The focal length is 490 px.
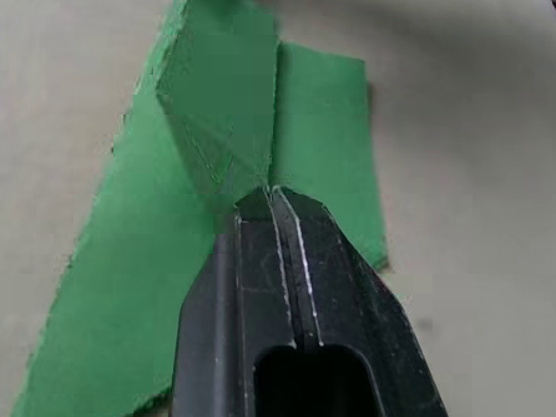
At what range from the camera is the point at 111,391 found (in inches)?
3.24

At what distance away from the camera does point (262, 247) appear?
7.2 cm

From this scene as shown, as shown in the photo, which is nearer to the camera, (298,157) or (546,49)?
(298,157)

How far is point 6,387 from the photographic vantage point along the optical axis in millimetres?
78

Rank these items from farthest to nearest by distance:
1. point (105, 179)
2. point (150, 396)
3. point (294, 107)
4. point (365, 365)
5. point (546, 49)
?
point (546, 49)
point (294, 107)
point (105, 179)
point (150, 396)
point (365, 365)

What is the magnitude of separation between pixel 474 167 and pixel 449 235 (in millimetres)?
38

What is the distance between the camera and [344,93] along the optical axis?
157 mm

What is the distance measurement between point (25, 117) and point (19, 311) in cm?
5.0

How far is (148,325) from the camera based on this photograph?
8.7 centimetres

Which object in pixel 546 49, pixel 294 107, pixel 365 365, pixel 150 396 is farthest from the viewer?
pixel 546 49

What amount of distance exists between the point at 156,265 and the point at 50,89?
59mm

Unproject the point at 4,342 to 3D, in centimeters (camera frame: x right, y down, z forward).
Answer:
(-4.6, 2.3, 8.1)

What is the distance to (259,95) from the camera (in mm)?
138

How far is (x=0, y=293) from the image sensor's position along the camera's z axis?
0.086 metres

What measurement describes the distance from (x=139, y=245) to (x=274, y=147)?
0.048 m

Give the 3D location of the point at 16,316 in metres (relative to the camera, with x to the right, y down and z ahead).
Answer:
(-0.046, 0.019, 0.084)

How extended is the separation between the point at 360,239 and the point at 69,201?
0.069 metres

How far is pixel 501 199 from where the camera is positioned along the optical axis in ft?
0.527

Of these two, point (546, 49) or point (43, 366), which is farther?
point (546, 49)

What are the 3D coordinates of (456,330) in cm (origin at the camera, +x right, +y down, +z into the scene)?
(4.1, 2.8, 12.1)

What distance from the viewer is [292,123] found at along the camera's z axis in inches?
5.41

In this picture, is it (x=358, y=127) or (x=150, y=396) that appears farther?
(x=358, y=127)
